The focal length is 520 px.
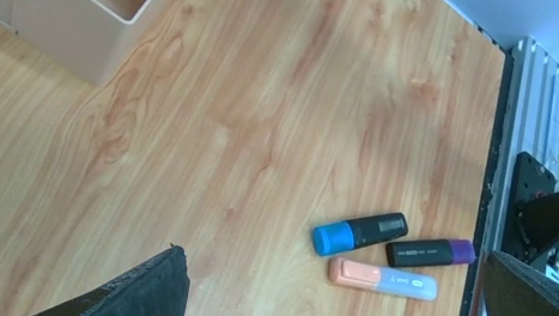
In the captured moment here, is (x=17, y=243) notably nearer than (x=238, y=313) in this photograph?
Yes

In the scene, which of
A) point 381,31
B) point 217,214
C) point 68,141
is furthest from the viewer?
point 381,31

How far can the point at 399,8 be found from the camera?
0.618m

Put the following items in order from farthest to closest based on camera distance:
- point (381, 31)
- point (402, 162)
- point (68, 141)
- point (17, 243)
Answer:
point (381, 31) > point (402, 162) > point (68, 141) > point (17, 243)

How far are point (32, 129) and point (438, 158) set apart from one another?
0.393 metres

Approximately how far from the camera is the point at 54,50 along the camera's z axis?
39.2 centimetres

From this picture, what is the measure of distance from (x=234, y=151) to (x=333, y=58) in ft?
0.538

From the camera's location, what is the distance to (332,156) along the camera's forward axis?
49.3 centimetres

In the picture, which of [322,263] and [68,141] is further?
[322,263]

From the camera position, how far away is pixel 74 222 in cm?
36.7

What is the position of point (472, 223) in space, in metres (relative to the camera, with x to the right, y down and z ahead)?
(0.216, 0.073, 0.555)

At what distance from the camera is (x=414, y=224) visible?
1.690 feet

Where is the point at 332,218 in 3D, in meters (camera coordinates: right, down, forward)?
(0.049, 0.055, 0.468)

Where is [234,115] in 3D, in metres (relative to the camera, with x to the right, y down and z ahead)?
(-0.037, -0.036, 0.457)

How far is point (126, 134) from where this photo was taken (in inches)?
16.01

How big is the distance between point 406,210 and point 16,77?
353 millimetres

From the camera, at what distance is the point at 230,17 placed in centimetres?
49.3

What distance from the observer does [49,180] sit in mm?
370

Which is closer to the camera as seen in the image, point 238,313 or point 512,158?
point 238,313

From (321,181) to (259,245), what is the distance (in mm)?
92

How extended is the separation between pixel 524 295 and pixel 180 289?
8.9cm

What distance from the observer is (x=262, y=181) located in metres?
0.448

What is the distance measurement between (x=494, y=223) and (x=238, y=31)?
1.151 ft
